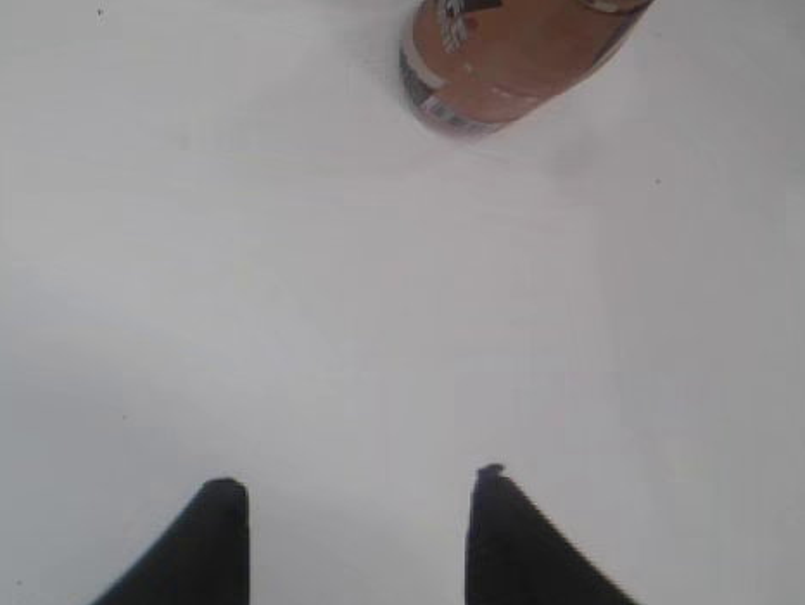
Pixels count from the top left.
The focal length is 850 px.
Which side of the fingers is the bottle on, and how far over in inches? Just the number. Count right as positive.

2.0

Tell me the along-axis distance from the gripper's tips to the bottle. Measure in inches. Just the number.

6.1

